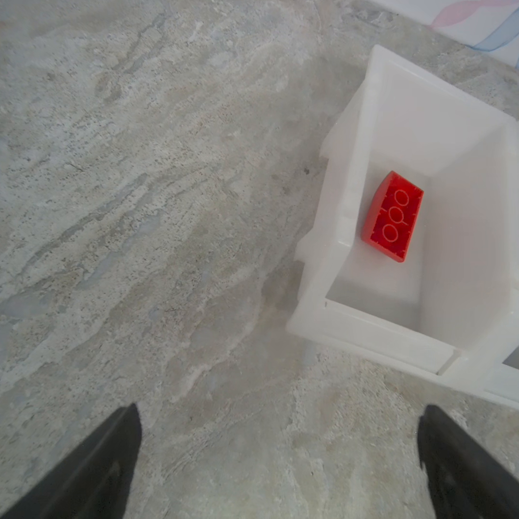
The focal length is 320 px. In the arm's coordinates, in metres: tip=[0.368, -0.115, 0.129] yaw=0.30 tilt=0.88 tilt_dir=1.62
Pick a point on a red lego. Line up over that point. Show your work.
Red lego: at (393, 209)
Going straight down, the gripper lands at: (222, 399)
Gap right in the picture ≈ 0.124 m
Gap up in the picture ≈ 0.124 m
Picture right, in the arm's axes = (cos(yaw), sin(yaw)) = (cos(0.30), sin(0.30)) = (0.955, 0.296)
Picture up, in the arm's axes = (-sin(yaw), cos(yaw)) = (-0.296, 0.955)
Move = gap right × picture right + gap up × picture up = 0.124 × (0.955, 0.296) + 0.124 × (-0.296, 0.955) = (0.082, 0.155) m
Target = tip + move = (0.368, -0.115) + (0.082, 0.155) = (0.450, 0.040) m
Length of the move = √(0.082² + 0.155²) = 0.175 m
Lined up already (within 0.02 m)? 0.175 ≥ 0.02, so no
